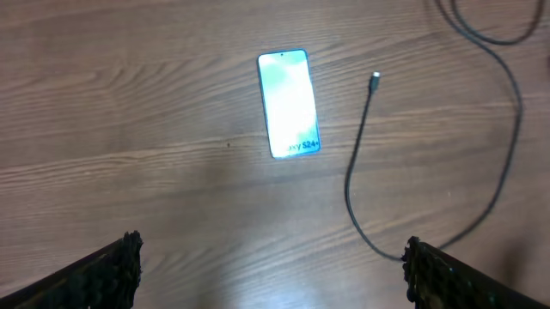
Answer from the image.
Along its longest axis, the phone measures 15.6 cm.
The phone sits 41.7 cm from the camera.
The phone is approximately 7.6 cm in width.
